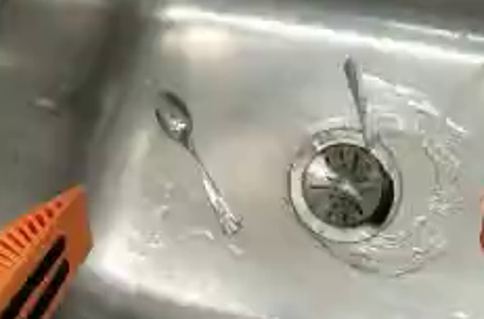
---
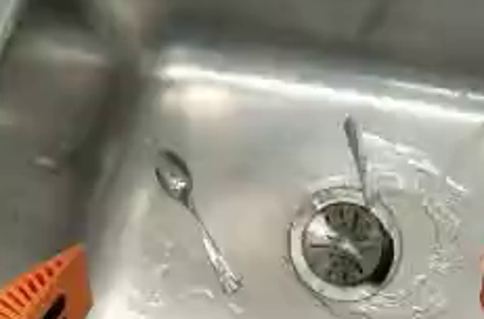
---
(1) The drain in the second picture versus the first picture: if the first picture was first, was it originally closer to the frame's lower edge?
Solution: no
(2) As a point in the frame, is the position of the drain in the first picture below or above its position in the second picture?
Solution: above
